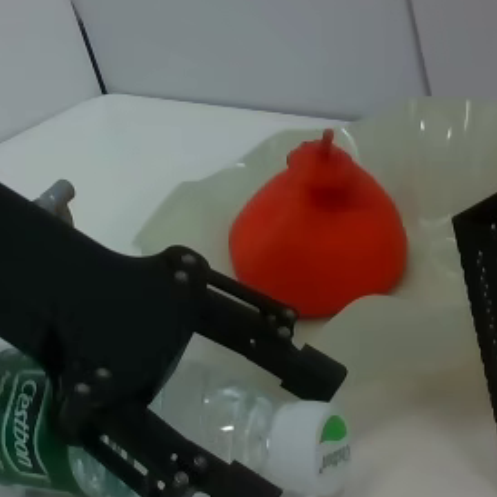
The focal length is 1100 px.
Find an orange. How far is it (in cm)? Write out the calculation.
Location: (321, 222)
Edge pixels: (266, 184), (366, 294)
Apparent size = √((366 − 266)² + (294 − 184)²) = 149 px
Physical size ≈ 7.4 cm
Distance from the camera = focal length × physical size / apparent size = 1100 × 7.4 / 149 = 54.6 cm
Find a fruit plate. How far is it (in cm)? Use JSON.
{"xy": [492, 155], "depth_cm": 55.3}
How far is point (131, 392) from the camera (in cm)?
35.4
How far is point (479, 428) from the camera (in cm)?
41.9
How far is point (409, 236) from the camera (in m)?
0.563
